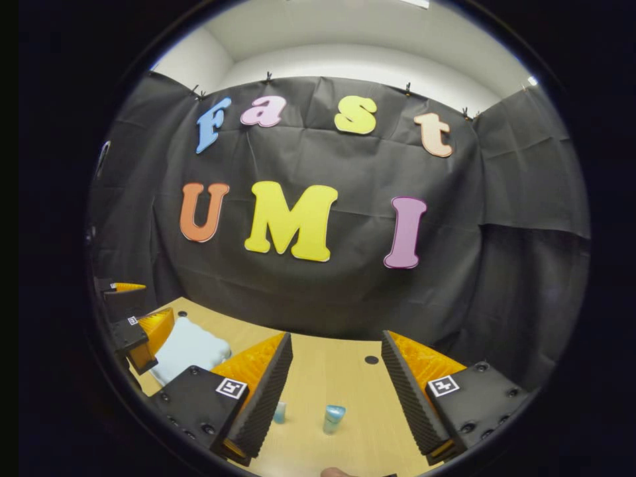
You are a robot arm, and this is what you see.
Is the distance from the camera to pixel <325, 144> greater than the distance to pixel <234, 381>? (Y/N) Y
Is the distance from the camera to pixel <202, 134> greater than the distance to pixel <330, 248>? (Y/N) Y
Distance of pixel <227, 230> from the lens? 34.4 inches
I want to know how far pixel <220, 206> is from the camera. 35.0 inches
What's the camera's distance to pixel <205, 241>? 35.8 inches
